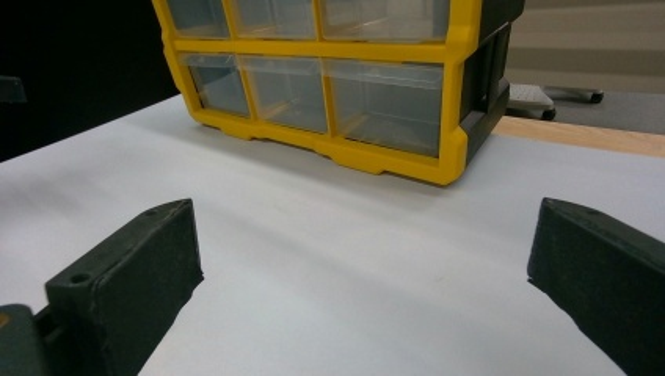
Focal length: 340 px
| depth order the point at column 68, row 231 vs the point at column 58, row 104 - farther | point at column 58, row 104 |
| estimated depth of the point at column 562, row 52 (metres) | 1.143 |
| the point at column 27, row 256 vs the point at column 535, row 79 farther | point at column 535, row 79 |
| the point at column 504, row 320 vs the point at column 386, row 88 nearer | point at column 504, row 320 |
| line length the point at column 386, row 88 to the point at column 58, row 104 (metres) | 1.297 |
